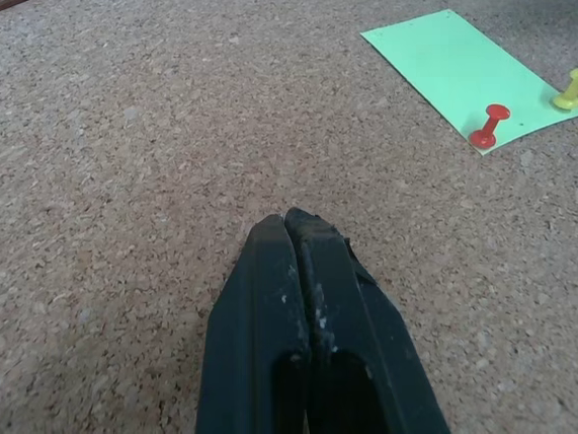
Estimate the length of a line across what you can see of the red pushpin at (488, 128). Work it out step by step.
True size ≈ 1.4 cm
Edges: (477, 147), (503, 106)
Size in the image = sqrt((503 - 477)^2 + (147 - 106)^2) = 49 px
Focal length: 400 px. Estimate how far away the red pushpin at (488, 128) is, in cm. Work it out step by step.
Depth = focal length * true size / size in the image = 400 * 1.4 / 49 = 11.4 cm
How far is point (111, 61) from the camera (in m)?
0.143
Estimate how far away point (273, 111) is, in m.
0.133
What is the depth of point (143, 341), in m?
0.088
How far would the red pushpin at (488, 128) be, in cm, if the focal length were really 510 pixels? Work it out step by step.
Depth = focal length * true size / size in the image = 510 * 1.4 / 49 = 14.6 cm
